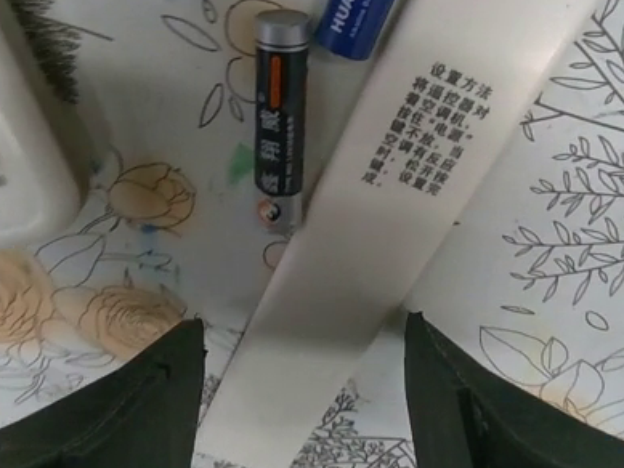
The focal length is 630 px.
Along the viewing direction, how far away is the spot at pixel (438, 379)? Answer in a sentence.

The spot at pixel (438, 379) lies at roughly 4.3 inches from the camera.

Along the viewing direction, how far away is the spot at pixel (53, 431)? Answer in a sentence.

The spot at pixel (53, 431) lies at roughly 3.2 inches from the camera.

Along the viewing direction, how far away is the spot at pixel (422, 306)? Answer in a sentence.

The spot at pixel (422, 306) lies at roughly 5.8 inches from the camera.

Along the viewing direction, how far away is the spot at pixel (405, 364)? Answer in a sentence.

The spot at pixel (405, 364) lies at roughly 5.7 inches from the camera.

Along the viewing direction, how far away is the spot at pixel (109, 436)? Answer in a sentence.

The spot at pixel (109, 436) lies at roughly 3.1 inches from the camera.

